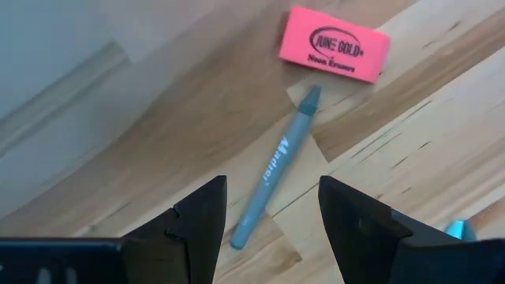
> If the camera panned left, would the pink eraser's distance from the centre of the view grow?
Yes
> If this image were a map with north pointing up, which of the pink eraser or the grey-blue crayon would lie further north?
The pink eraser
